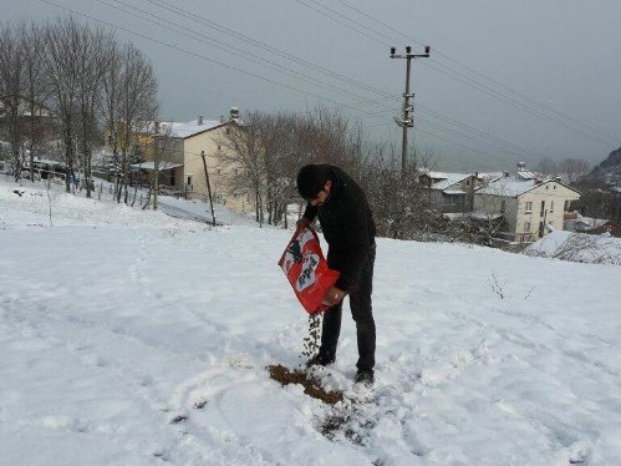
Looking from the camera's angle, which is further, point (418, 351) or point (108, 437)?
point (418, 351)

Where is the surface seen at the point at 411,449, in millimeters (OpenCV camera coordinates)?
(622, 1331, 3383)

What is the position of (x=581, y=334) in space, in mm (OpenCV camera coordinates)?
(2986, 1116, 6007)

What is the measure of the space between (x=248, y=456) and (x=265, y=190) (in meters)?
42.7

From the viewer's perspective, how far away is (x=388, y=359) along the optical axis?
4.84 metres

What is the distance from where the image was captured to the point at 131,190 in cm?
5302

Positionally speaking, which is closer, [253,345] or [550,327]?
[253,345]

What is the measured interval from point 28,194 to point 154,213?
6.76m

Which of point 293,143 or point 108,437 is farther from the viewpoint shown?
point 293,143

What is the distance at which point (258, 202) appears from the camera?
148 feet

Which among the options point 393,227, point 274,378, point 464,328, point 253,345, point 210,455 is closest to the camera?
point 210,455

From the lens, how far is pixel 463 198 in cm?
5699

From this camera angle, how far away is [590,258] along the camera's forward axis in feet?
60.8

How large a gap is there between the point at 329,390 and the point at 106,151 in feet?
171

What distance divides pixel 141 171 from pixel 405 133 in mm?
42796

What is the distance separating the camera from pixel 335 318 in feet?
14.9

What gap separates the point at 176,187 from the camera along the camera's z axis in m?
58.8

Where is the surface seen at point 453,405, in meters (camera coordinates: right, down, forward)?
(1.04, 1.25, 3.99)

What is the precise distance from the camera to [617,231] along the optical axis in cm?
5662

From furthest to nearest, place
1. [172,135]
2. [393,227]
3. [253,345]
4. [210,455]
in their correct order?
1. [172,135]
2. [393,227]
3. [253,345]
4. [210,455]

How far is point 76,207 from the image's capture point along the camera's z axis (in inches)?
1142

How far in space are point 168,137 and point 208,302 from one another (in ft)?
146

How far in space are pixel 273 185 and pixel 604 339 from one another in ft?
127
